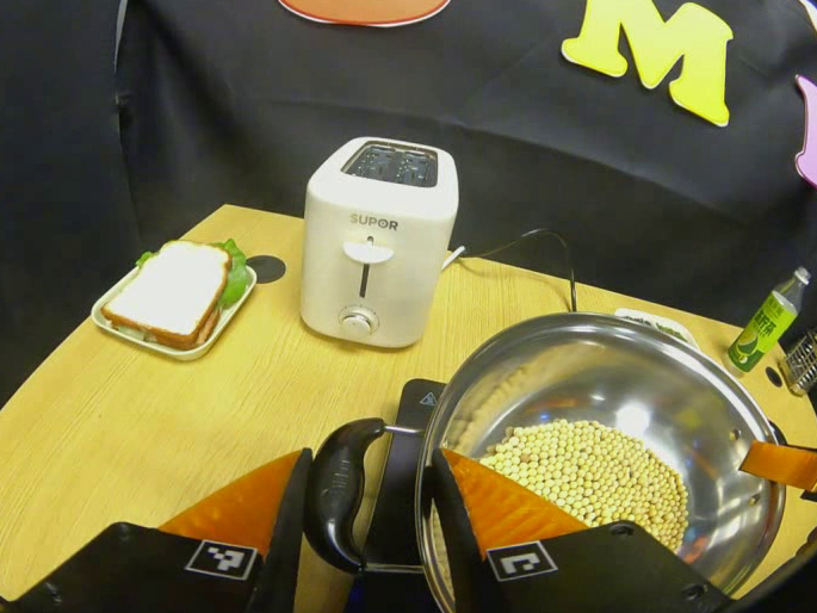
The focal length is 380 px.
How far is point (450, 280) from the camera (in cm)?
46.2
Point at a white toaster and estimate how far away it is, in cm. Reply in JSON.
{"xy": [383, 193], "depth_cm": 28.2}
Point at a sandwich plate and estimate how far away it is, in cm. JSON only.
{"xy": [124, 333], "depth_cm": 29.2}
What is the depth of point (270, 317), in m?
0.360
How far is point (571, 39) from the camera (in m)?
0.380
